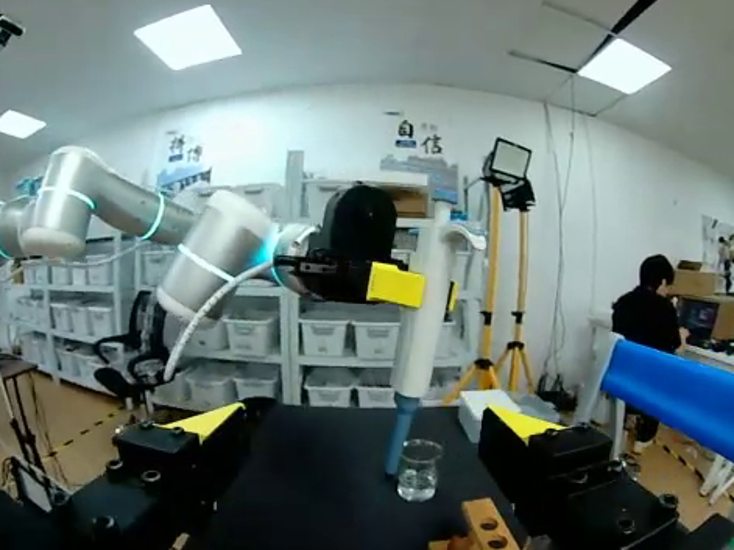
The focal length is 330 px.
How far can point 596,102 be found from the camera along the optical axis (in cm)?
209.4

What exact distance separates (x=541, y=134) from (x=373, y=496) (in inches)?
114.64

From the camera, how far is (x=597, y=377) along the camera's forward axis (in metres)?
0.332

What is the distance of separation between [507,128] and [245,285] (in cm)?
234.9

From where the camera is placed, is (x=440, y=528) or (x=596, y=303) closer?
(x=440, y=528)

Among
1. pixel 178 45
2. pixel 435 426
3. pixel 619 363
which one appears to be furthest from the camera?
pixel 178 45

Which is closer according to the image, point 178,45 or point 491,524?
point 491,524

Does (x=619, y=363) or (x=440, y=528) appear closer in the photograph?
(x=619, y=363)

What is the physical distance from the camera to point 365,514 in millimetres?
374

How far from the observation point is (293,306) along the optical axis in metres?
1.923

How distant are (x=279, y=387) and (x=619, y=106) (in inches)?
144.18

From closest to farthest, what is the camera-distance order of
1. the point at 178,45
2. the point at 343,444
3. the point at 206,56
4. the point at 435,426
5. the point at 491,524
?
the point at 491,524, the point at 343,444, the point at 435,426, the point at 178,45, the point at 206,56

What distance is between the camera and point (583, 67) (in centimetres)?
164.4

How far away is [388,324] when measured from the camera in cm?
185.1

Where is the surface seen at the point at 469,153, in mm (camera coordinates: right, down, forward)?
(806, -966, 2387)

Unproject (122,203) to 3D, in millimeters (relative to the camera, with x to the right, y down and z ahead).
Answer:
(-415, -129, 438)

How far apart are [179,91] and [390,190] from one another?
2086 millimetres

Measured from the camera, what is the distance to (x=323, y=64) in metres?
2.133

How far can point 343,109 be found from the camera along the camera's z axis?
2398mm

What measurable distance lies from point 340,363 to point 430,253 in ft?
5.957

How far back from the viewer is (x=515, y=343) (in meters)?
1.952

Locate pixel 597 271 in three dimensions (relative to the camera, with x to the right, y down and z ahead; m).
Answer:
(2.030, -0.057, 2.384)

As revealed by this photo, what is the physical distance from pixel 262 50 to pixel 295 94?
1.846ft
